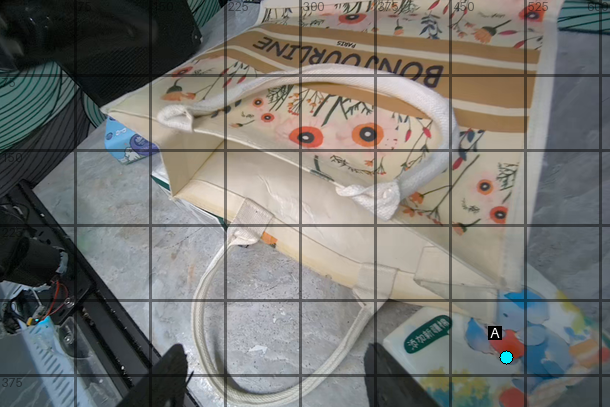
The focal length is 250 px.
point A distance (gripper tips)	21.9 cm
